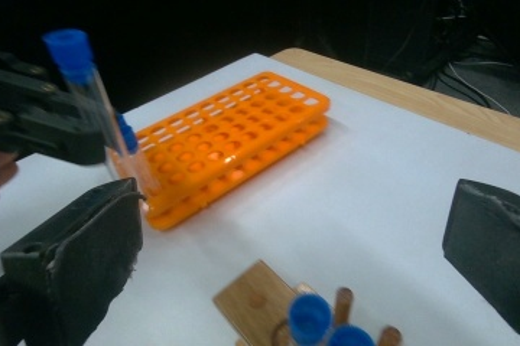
(1) Pretend the robot grabs the orange rack at pixel (207, 147) and brings it to the blue cap at pixel (67, 42). Does the gripper carry it left or right in the frame?
Solution: Left
(2) Judging by the image, which way, down or up, should the orange rack at pixel (207, 147) go to reach the blue cap at pixel (67, 42)?
Solution: Up
(3) If the robot picked up the orange rack at pixel (207, 147) and carried it to the blue cap at pixel (67, 42), would that object end up farther from the camera or closer to it than where it started?
Solution: Closer
(4) Is the blue cap at pixel (67, 42) narrow enough to go between the gripper's fingers at their full opening of 4 centimeters? True or false?
Solution: True
